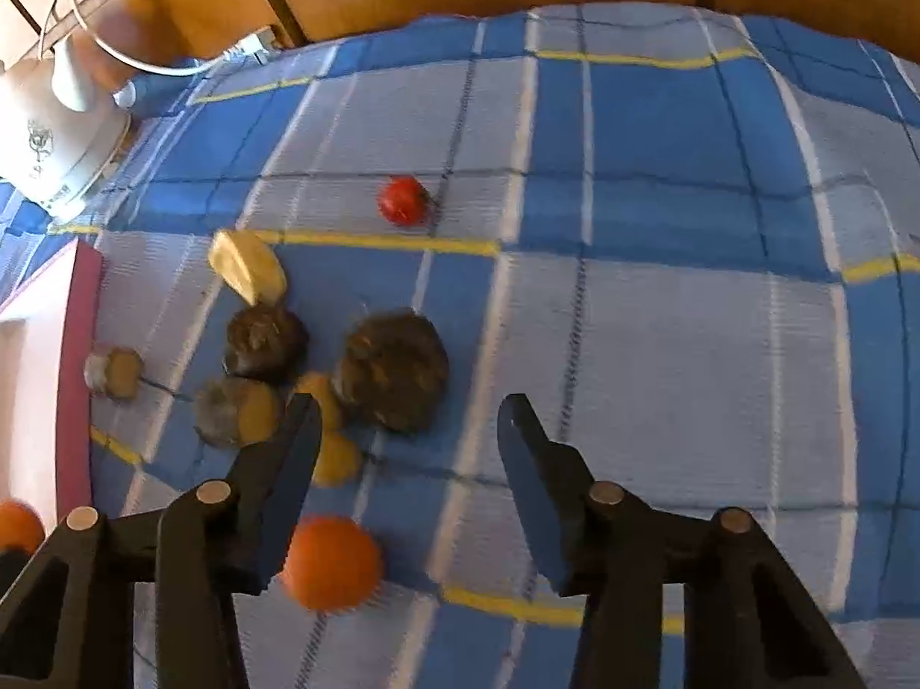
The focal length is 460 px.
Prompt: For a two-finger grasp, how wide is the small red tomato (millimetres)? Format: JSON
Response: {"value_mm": 26}

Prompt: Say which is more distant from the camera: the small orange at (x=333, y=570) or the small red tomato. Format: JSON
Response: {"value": "small red tomato"}

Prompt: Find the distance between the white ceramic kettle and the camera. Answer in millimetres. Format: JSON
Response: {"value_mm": 329}

